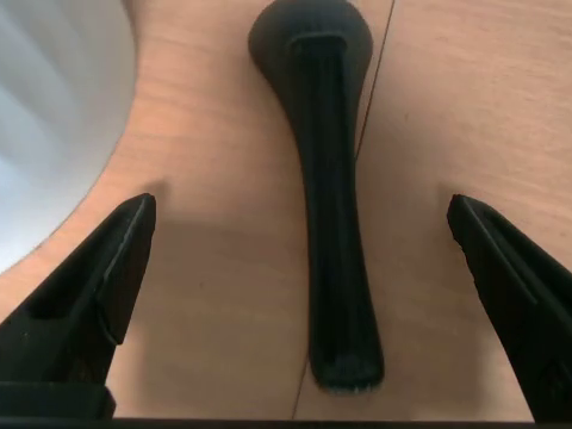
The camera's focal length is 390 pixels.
Looking at point column 312, row 53 and the black spoon near column 334, row 274, what sits nearer the lens is the black spoon near column 334, row 274.
Looking at point column 377, row 310 and point column 440, row 134, what sits nearer the lens is point column 377, row 310.
Looking at point column 122, row 212 and point column 418, row 138, what sits nearer the lens is point column 122, row 212.
Point column 210, row 411 sits 4.7 in from the camera.
The distance from point column 281, row 223 to the black spoon near column 334, row 274 is 1.1 in.
